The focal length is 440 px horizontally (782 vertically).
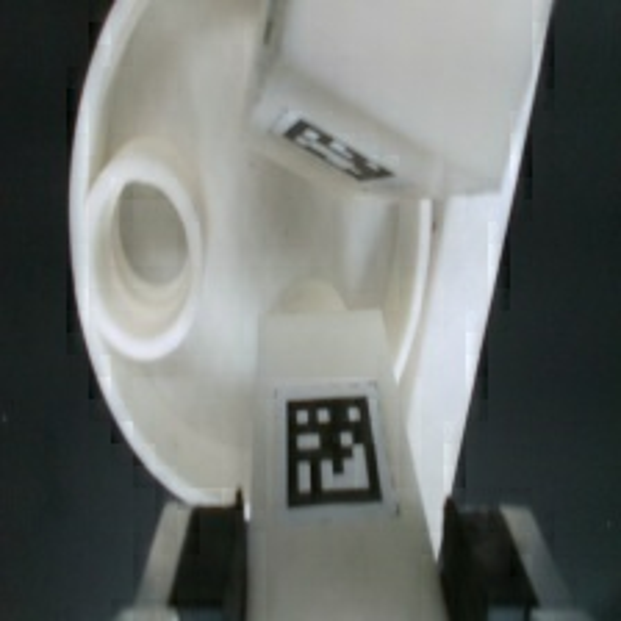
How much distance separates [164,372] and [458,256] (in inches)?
3.93

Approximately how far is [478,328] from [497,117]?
0.088m

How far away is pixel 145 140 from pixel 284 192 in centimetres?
4.3

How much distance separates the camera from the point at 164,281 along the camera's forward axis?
0.472 feet

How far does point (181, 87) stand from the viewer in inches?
5.31

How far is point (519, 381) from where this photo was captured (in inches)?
7.29

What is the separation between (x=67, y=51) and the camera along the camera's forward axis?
135 mm

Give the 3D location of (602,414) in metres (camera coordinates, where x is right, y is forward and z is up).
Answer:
(0.129, 0.196, -0.027)

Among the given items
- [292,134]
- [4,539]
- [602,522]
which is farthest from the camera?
[602,522]

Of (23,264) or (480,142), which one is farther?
(23,264)

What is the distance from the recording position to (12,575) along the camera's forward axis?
163 millimetres

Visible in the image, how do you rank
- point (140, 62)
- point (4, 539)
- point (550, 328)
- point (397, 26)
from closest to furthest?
point (397, 26)
point (140, 62)
point (4, 539)
point (550, 328)

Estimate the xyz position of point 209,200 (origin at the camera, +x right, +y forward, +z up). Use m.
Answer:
(-0.034, 0.143, 0.019)

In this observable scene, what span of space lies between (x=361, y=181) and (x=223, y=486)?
7.6 centimetres

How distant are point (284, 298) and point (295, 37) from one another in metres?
0.095

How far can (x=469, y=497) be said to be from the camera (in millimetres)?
192

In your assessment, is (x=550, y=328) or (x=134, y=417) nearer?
(x=134, y=417)

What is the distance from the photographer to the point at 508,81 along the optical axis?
6.5cm

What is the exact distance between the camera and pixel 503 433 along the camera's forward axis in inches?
7.43

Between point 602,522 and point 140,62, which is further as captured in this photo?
point 602,522

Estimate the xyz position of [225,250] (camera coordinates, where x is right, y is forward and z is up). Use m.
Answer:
(-0.030, 0.146, 0.010)

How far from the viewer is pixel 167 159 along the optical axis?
125 millimetres

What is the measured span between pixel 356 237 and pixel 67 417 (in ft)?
0.353
